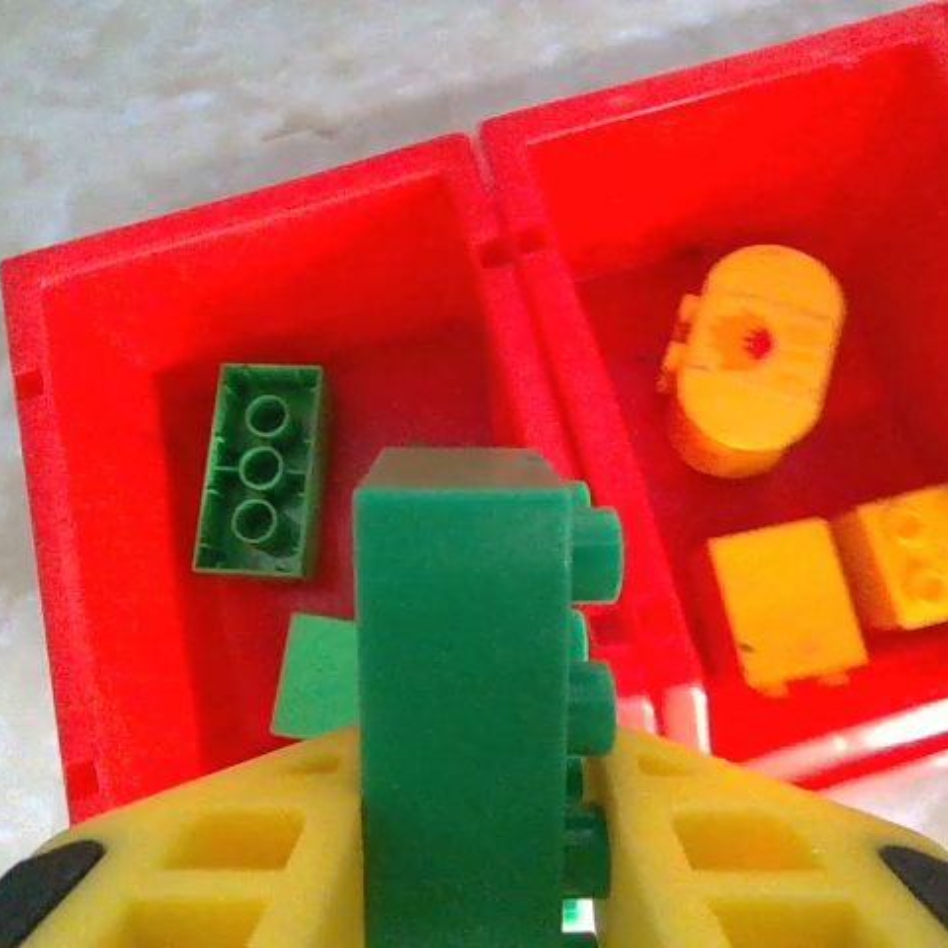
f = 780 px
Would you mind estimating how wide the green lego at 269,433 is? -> Roughly 0.034 meters
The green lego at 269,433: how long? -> Roughly 0.063 meters
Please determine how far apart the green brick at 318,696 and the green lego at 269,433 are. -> Roughly 0.085 meters
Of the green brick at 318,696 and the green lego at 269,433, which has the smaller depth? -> The green brick
